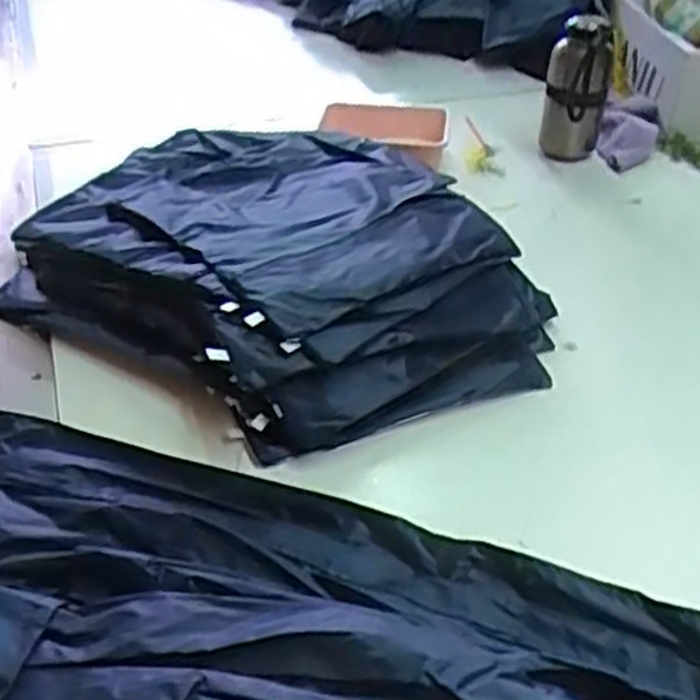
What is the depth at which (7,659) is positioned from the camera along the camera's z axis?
1.652ft

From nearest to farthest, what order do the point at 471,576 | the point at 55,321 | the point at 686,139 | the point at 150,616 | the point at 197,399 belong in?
the point at 150,616 → the point at 471,576 → the point at 197,399 → the point at 55,321 → the point at 686,139

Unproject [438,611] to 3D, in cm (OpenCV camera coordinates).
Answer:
(5.7, 16.9, 54.5)

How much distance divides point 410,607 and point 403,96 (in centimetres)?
107.9

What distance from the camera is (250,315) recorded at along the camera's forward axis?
66.9cm

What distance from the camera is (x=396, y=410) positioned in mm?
705

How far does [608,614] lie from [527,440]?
0.190 metres

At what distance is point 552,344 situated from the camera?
81.1 centimetres

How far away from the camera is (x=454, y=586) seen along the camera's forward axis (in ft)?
1.898

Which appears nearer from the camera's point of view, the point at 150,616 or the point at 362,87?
the point at 150,616

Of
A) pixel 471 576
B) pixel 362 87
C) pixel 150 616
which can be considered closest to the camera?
pixel 150 616

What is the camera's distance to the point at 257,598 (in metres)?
0.526

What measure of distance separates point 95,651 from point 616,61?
1132 millimetres

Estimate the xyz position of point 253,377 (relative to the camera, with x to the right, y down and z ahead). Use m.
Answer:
(-0.075, 0.021, 0.658)

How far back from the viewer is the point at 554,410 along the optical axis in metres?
0.740

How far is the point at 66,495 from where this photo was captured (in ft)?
2.079

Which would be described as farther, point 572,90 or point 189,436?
point 572,90

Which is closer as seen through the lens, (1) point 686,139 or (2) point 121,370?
(2) point 121,370

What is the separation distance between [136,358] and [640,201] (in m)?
0.665

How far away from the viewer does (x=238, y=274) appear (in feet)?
2.329

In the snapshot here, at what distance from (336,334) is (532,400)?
0.634 ft

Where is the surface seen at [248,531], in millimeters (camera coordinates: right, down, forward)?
(-73, 131, 606)

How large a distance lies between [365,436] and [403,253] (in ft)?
0.551
